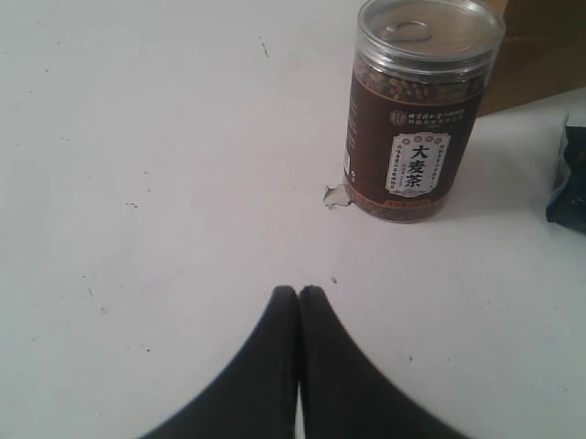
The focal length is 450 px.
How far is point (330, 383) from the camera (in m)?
0.073
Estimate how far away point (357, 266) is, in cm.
27.6
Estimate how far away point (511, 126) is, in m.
0.370
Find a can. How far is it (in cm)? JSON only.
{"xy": [426, 52], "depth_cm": 21.8}
